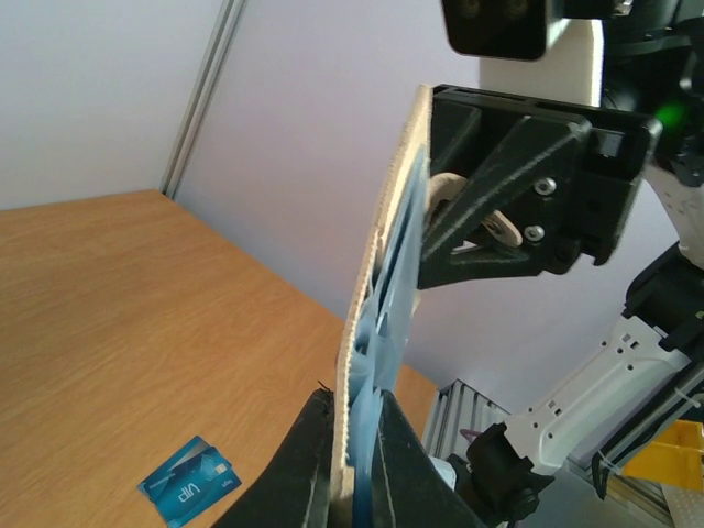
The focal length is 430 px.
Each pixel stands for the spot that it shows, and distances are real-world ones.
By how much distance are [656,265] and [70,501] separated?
1.958ft

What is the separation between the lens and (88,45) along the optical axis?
1.976ft

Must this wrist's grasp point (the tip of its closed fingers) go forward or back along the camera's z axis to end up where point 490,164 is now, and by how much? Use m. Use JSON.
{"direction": "forward", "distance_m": 0.058}

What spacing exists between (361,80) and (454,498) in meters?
0.776

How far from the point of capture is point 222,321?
2.162 ft

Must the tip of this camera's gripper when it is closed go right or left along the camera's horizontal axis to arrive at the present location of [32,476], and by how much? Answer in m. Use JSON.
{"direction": "left", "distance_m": 0.275}

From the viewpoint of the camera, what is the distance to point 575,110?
0.168m

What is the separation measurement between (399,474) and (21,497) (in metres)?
0.440

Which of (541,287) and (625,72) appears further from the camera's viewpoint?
(541,287)

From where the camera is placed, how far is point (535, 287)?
745 mm

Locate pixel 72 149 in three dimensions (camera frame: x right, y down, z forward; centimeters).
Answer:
(-43.6, -17.7, 67.3)

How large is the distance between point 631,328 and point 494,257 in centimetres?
36.1

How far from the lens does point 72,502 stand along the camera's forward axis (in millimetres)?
370

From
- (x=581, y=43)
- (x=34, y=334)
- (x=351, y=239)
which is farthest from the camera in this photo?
(x=351, y=239)

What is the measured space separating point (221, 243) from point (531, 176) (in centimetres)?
76.5

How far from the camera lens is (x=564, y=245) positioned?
18.1cm

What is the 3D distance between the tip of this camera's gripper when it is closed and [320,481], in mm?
33

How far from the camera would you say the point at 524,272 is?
0.177 metres

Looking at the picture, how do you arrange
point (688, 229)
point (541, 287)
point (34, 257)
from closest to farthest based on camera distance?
point (688, 229), point (34, 257), point (541, 287)

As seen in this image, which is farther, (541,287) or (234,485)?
(541,287)

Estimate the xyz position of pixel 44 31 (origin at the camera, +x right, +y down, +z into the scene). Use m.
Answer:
(-0.387, -0.292, 0.543)

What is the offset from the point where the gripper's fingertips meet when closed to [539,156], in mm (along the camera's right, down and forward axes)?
(66, -70, 54)

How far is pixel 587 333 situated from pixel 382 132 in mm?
501

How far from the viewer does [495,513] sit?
49.3 cm

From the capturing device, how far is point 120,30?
629mm

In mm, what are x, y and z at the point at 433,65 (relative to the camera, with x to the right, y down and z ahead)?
(141, -322, 705)
